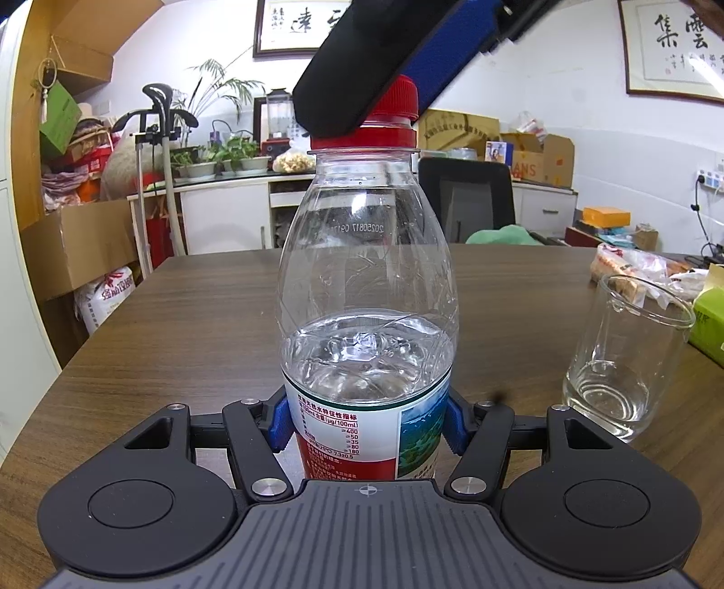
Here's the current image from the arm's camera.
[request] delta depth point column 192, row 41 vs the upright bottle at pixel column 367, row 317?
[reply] About 1279 millimeters
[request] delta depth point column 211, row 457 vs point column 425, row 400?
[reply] About 72 millimeters
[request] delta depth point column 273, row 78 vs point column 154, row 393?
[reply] About 1393 millimeters
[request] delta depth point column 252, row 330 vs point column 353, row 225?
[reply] About 224 millimeters
